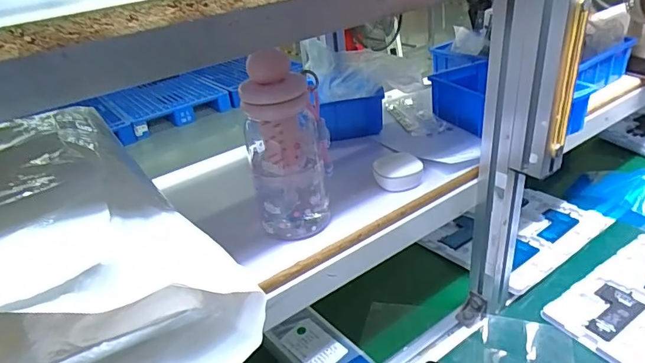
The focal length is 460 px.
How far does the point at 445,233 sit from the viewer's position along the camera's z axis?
84.1 cm

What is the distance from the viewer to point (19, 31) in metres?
0.218

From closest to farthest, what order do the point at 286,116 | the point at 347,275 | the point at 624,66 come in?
1. the point at 286,116
2. the point at 347,275
3. the point at 624,66

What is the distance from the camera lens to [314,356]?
57.5cm

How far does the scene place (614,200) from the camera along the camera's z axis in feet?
2.901

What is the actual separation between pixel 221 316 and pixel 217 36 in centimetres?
59.1

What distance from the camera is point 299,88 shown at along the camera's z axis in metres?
0.448

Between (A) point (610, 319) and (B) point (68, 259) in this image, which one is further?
(A) point (610, 319)

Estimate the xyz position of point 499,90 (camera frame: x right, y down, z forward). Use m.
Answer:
(0.198, -0.102, 0.510)

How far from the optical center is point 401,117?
756 millimetres

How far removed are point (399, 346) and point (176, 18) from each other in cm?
53.7

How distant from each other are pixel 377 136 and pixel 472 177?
17.0 centimetres

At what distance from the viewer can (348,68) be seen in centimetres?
74.2

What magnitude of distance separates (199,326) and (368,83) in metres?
0.470

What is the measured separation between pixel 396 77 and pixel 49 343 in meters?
0.580

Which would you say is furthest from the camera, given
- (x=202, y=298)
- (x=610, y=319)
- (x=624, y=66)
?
(x=624, y=66)

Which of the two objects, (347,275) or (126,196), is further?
(347,275)

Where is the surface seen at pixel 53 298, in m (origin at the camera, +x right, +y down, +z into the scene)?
(-0.156, 0.068, 0.266)

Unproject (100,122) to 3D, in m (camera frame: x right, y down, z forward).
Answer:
(-0.266, -0.071, 0.550)

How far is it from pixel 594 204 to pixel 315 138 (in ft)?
2.243

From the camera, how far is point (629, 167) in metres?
0.999

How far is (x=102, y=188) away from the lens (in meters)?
0.331

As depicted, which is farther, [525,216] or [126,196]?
[525,216]
